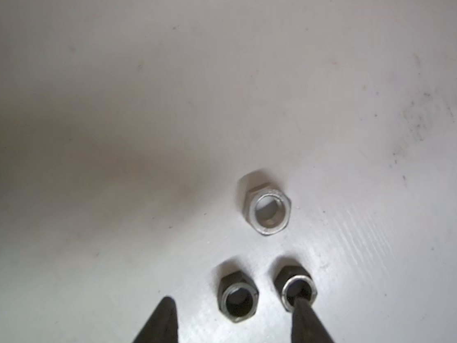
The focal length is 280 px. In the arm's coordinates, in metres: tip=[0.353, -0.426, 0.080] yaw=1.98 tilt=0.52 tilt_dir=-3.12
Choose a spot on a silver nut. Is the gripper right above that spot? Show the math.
Silver nut: pixel (266, 210)
Going straight down, the gripper lands at: (214, 258)
Gap right in the picture ≈ 0.029 m
Gap up in the picture ≈ 0.024 m
Picture right, in the arm's axes = (cos(yaw), sin(yaw)) = (cos(1.98), sin(1.98)) = (-0.398, 0.917)
Picture up, in the arm's axes = (-sin(yaw), cos(yaw)) = (-0.917, -0.398)
Move = gap right · picture right + gap up · picture up = 0.029 · (-0.398, 0.917) + 0.024 · (-0.917, -0.398) = (-0.034, 0.017) m
New position = tip + move = (0.353, -0.426) + (-0.034, 0.017) = (0.319, -0.409) m
Distance to move = √((-0.034)² + 0.017²) = 0.038 m
Lined up (within 0.02 m)? 0.038 ≥ 0.02, so no
